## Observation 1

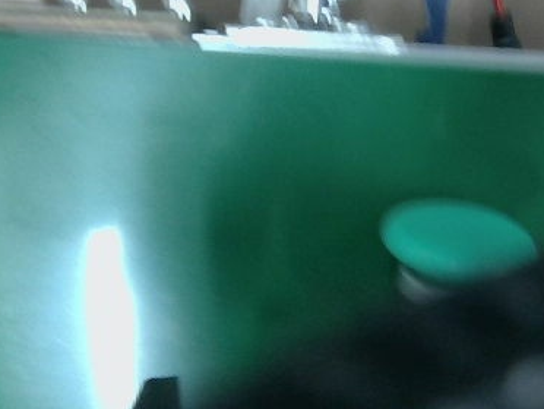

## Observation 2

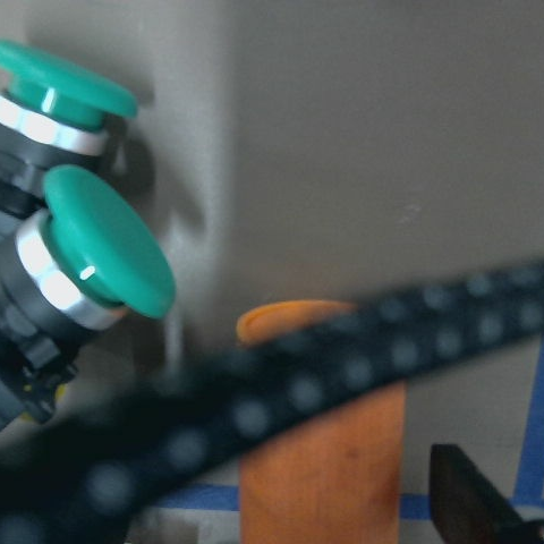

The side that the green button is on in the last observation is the left.
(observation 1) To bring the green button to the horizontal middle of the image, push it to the left.
